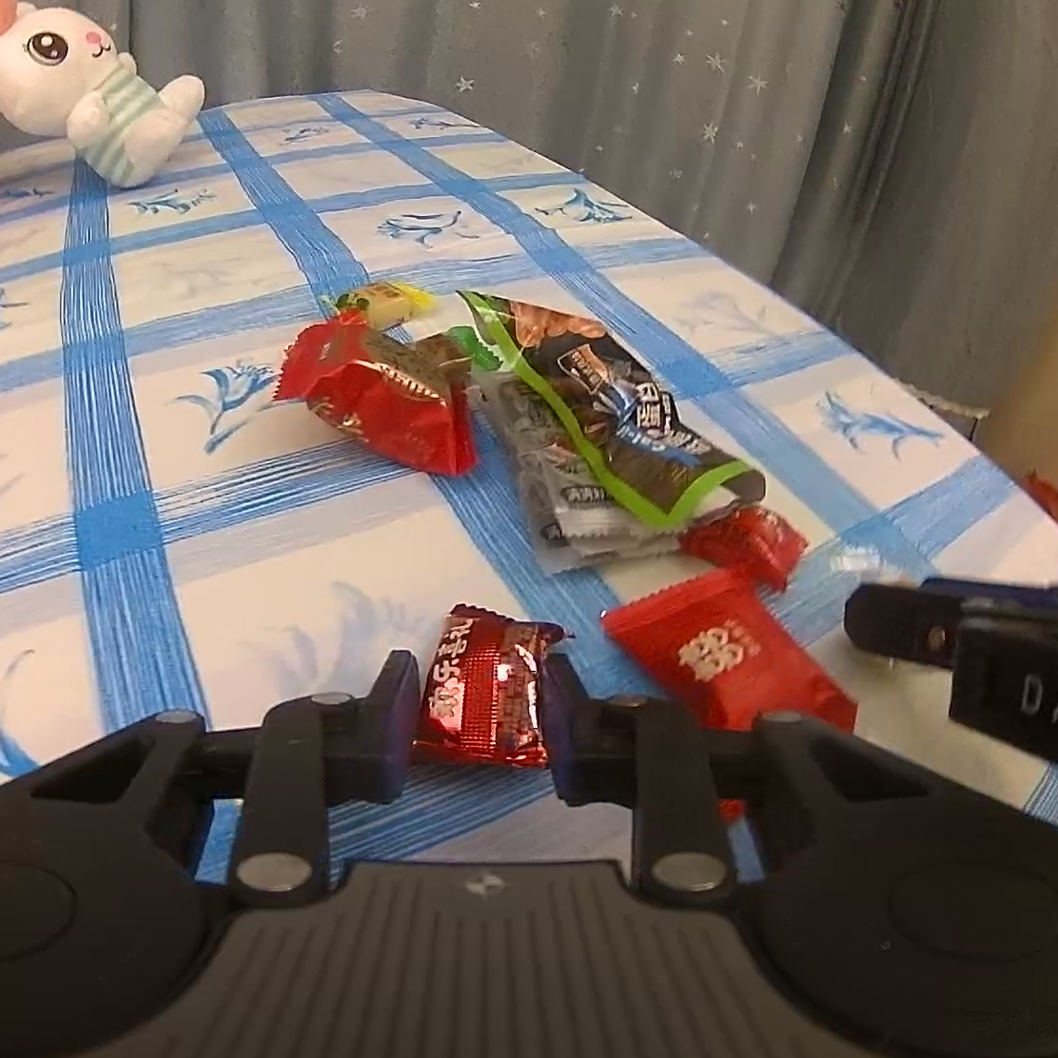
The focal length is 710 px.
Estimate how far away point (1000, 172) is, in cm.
80.3
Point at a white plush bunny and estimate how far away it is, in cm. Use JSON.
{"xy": [73, 86], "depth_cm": 33.6}
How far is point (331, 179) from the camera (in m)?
0.427
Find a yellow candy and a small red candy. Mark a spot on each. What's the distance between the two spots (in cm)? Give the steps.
Yellow candy: at (387, 300), depth ~ 29.6 cm
Small red candy: at (748, 542), depth ~ 19.8 cm
Gap across the image ~ 15.4 cm
Depth gap = 29.6 - 19.8 = 9.8 cm
Total distance = sqrt(gap across the image**2 + depth gap**2) = sqrt(15.4**2 + 9.8**2) = 18.3 cm
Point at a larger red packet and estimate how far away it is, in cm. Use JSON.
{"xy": [387, 398], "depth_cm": 21.7}
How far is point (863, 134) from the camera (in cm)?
102.8
